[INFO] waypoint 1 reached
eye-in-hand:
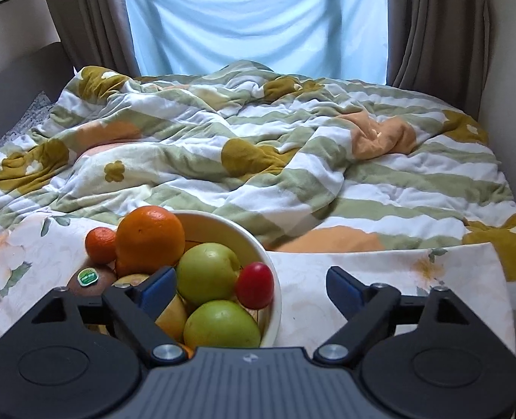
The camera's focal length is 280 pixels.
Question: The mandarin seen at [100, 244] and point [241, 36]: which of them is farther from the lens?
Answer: Point [241, 36]

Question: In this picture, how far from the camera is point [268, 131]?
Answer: ~76.4 cm

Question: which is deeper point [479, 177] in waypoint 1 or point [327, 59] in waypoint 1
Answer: Point [327, 59] in waypoint 1

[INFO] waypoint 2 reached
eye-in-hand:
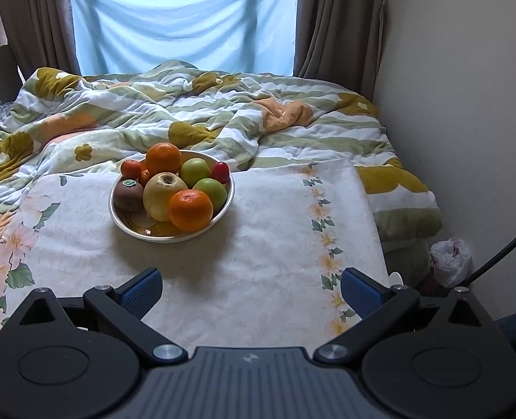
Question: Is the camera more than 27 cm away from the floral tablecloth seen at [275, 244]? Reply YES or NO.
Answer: YES

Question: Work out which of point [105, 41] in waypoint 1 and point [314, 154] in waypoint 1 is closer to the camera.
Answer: Point [314, 154] in waypoint 1

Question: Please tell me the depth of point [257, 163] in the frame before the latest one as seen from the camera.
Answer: ~60.7 cm

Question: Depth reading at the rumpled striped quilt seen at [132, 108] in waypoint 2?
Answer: ~92.8 cm

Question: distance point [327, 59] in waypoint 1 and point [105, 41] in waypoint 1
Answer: ~111.7 cm

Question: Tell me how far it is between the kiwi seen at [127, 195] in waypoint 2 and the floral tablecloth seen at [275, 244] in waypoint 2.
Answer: ~22.5 cm

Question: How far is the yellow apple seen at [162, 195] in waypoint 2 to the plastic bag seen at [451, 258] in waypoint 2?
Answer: ~79.0 cm

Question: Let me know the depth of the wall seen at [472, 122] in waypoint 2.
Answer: ~62.7 cm

